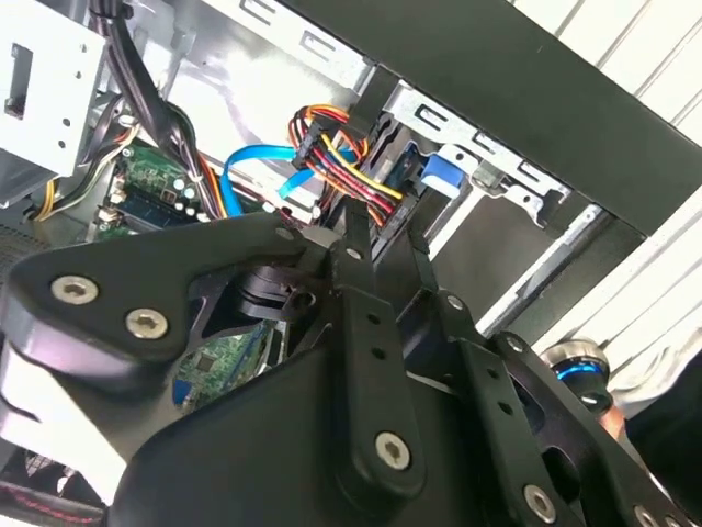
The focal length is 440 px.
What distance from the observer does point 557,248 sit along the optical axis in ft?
0.62

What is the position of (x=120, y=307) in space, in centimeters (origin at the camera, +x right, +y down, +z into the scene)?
(-3.5, 0.7, 6.7)

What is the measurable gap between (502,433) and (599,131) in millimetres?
128

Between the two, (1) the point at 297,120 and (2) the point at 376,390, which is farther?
(1) the point at 297,120

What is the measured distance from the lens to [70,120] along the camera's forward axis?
0.17 metres

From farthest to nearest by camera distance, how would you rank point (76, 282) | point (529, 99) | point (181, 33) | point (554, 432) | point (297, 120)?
point (181, 33) > point (297, 120) > point (529, 99) > point (554, 432) > point (76, 282)

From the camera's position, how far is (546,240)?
200 millimetres

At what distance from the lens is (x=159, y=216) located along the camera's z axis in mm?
334

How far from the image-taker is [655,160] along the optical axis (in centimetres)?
16.1

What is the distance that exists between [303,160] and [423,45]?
2.70 inches

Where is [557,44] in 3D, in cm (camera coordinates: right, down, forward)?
(6.8, -7.1, 14.1)

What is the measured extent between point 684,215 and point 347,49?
0.36 m

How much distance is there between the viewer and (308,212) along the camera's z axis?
0.36 meters

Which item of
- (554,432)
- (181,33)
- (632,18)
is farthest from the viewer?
(632,18)

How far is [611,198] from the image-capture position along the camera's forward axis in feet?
0.55

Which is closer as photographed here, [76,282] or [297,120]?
[76,282]

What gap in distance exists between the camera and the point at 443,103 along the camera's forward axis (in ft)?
0.50

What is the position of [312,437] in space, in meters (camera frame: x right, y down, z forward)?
(-0.006, 0.027, 0.067)

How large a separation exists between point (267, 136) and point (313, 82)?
5.4cm

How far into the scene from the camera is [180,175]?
0.33 m

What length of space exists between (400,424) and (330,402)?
13 millimetres

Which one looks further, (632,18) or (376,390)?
(632,18)

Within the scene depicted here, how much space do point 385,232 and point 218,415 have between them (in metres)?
0.14
